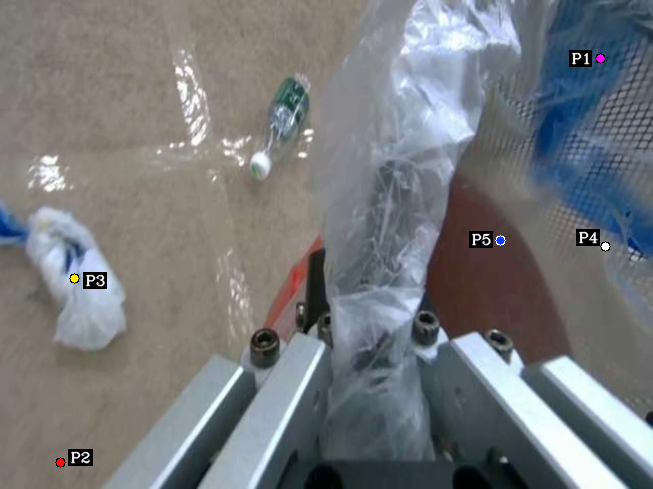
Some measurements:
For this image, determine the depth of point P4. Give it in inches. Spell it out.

seven inches

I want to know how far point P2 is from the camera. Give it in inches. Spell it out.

fourteen inches

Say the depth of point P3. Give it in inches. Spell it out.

fifteen inches

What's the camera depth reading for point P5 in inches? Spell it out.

eight inches

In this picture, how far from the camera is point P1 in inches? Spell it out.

six inches

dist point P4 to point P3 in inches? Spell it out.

nineteen inches

